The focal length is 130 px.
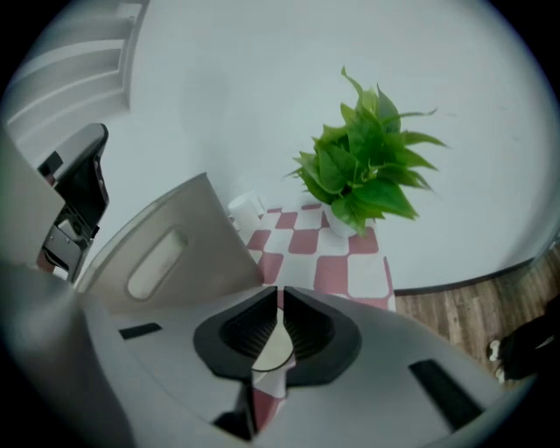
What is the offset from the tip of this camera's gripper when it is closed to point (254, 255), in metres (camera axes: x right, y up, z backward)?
(-0.064, -0.045, -0.240)

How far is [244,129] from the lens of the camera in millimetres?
356

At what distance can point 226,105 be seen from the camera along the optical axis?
0.315 m

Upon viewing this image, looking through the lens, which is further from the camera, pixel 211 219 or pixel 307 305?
pixel 211 219

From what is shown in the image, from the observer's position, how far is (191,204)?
0.131 metres

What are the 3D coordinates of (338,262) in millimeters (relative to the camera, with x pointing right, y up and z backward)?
(120, -89, -253)

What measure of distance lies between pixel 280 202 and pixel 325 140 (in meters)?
0.354

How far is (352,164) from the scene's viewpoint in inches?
5.58

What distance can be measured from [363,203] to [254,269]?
0.215 meters

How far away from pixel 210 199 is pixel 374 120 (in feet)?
0.710

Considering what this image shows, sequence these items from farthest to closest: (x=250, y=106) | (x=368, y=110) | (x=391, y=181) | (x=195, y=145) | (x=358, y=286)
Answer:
(x=195, y=145)
(x=250, y=106)
(x=358, y=286)
(x=391, y=181)
(x=368, y=110)

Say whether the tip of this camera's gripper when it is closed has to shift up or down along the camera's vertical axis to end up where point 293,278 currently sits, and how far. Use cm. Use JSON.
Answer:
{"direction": "down", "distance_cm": 6.9}

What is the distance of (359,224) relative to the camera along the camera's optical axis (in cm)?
17.7

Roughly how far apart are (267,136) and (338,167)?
29.6 centimetres

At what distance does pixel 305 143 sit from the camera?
1.108 feet

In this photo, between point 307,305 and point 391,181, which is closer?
point 307,305

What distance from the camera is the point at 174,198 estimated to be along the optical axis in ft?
0.368

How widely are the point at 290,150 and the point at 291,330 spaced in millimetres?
402

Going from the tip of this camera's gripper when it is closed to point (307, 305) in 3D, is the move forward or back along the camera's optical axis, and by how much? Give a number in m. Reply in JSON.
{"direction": "back", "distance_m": 0.033}

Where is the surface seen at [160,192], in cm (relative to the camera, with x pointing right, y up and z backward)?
(-74.3, 16.8, -64.5)

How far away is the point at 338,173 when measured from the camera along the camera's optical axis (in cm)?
15.7

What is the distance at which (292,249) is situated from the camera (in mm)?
322

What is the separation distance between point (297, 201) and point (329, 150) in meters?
0.320

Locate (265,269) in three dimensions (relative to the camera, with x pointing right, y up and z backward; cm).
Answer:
(-3.5, -11.7, -30.2)

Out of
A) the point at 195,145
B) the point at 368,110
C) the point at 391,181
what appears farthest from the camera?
the point at 195,145

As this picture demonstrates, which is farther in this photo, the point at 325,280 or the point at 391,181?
the point at 325,280

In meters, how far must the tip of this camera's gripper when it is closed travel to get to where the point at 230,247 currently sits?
0.109
